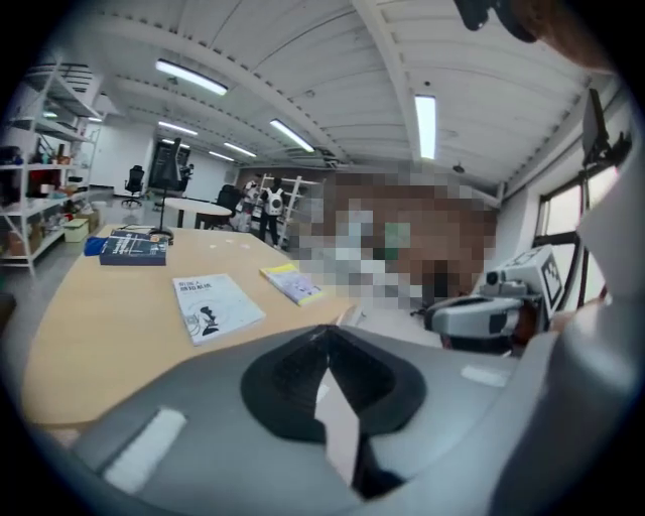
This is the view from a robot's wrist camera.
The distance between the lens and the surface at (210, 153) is 4.50 m.
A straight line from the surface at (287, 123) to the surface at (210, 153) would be 4.12 m long.
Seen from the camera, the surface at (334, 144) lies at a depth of 3.16 m.
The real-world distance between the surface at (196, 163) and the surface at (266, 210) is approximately 4.92 m.
